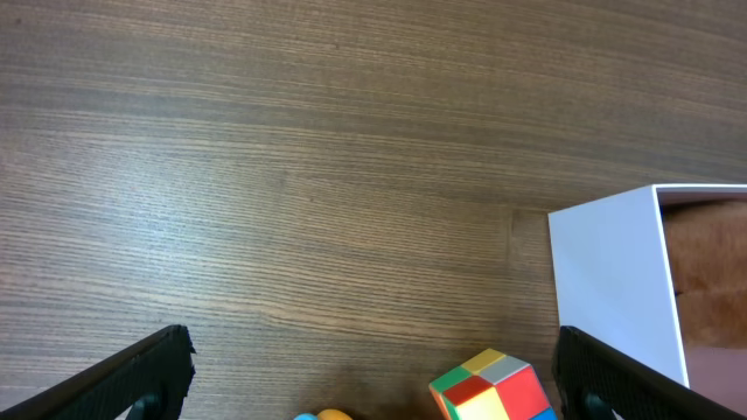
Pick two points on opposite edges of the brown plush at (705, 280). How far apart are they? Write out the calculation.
True size: about 8.1 cm
Opposite edges: (705, 203), (705, 345)
Apparent size = 345 - 203 = 142 px
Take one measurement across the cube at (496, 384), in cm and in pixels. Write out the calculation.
True size: about 6.6 cm
Opposite edges: (430, 384), (539, 384)
Apparent size = 539 - 430 = 109 px
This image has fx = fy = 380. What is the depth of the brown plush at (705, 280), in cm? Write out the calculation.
Depth = focal length * true size / apparent size = 380 * 8.1 / 142 = 21.7 cm
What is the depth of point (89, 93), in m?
0.251
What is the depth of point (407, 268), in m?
0.258
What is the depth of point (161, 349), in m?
0.083
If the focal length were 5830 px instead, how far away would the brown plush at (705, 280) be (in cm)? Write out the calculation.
Depth = focal length * true size / apparent size = 5830 * 8.1 / 142 = 332.6 cm
